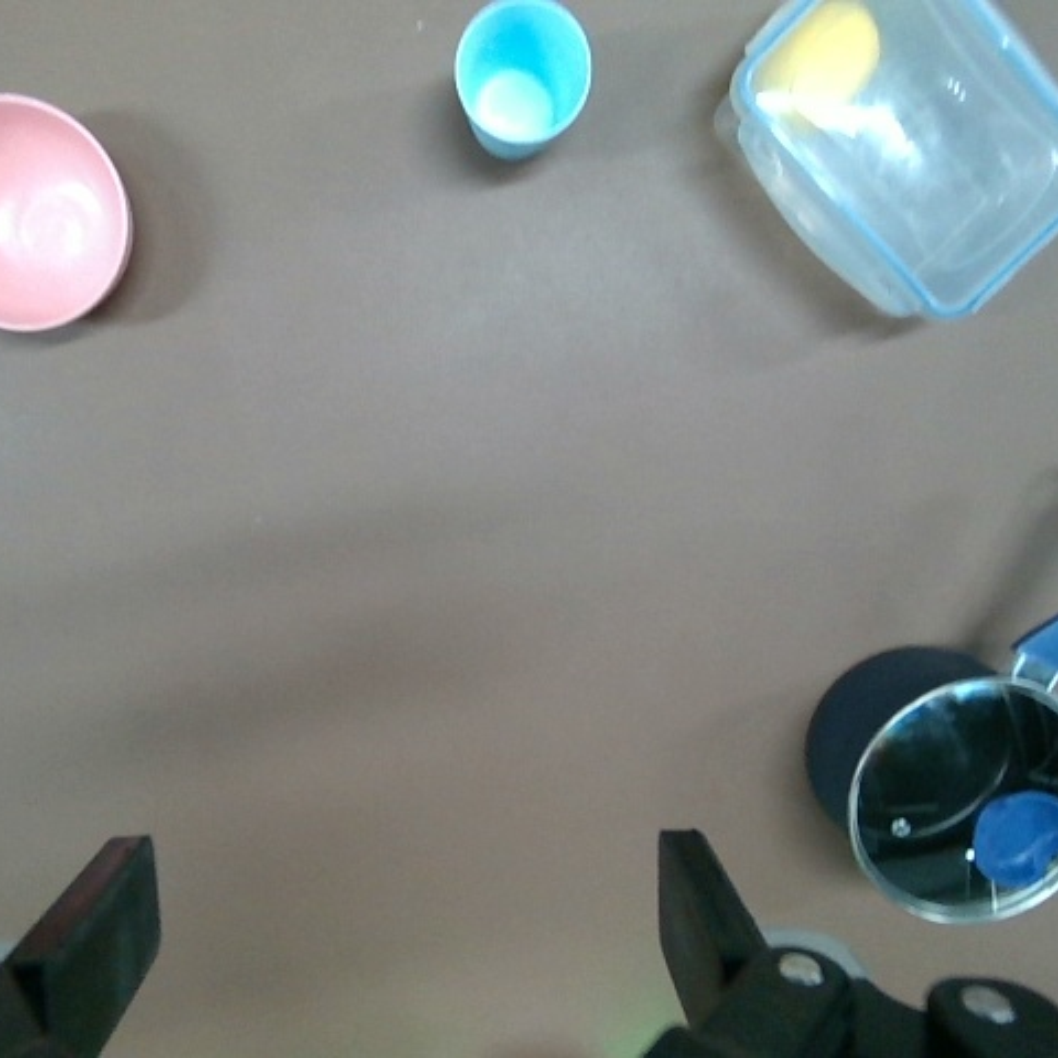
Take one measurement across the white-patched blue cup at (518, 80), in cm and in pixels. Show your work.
Actual size ≈ 8.0 cm
Edge pixels: (457, 80), (589, 80)
Apparent size = 589 - 457 = 132 px
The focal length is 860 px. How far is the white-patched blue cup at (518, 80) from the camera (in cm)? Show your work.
Depth = focal length × actual size / apparent size = 860 × 8.0 / 132 = 52.1 cm
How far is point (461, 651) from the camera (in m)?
0.62
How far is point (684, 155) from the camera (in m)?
0.56
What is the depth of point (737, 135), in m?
0.54
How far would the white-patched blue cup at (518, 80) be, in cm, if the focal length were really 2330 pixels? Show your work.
Depth = focal length × actual size / apparent size = 2330 × 8.0 / 132 = 141.2 cm
